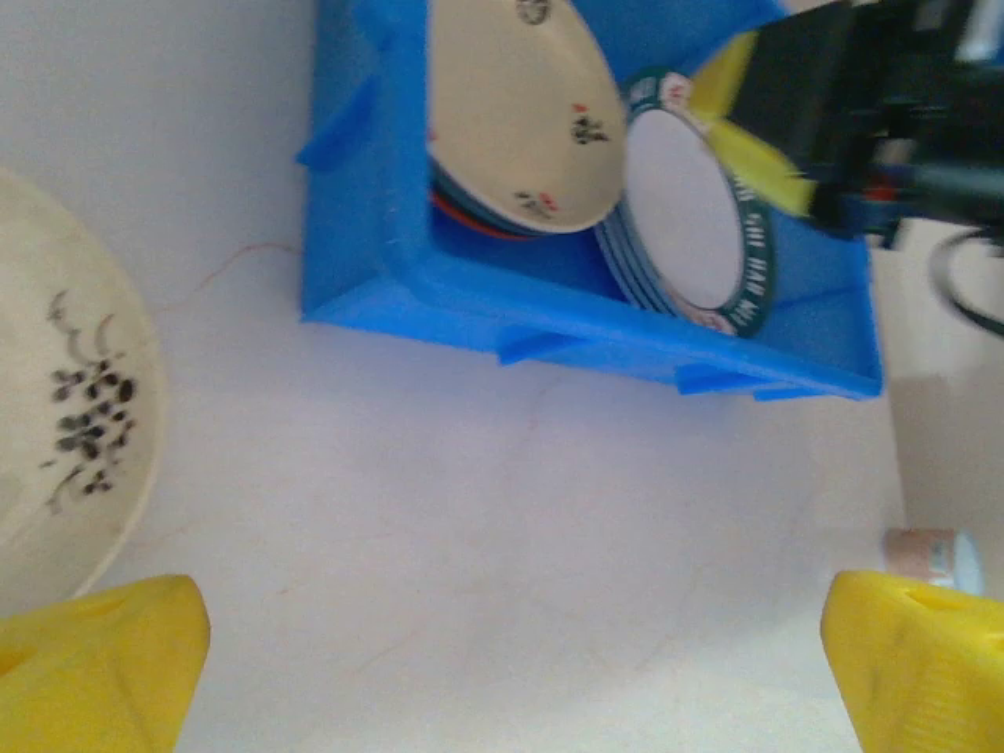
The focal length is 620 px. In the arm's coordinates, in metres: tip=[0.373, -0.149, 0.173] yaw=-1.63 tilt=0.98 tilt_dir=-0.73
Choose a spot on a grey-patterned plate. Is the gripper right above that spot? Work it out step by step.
Grey-patterned plate: at (63, 424)
Where the gripper would land: (200, 572)
Error right in the picture ≈ -0.046 m
Error up in the picture ≈ 0.044 m
Picture right, in the arm's axes = (cos(yaw), sin(yaw)) = (cos(-1.63), sin(-1.63)) = (-0.059, -0.998)
Picture up, in the arm's axes = (-sin(yaw), cos(yaw)) = (0.998, -0.059)
Move = error right × picture right + error up × picture up = -0.046 × (-0.059, -0.998) + 0.044 × (0.998, -0.059) = (0.047, 0.043) m
New position = tip + move = (0.373, -0.149) + (0.047, 0.043) = (0.420, -0.106) m
Length of the move = √(0.047² + 0.043²) = 0.064 m
Lined up (within 0.02 m)? 0.064 ≥ 0.02, so no
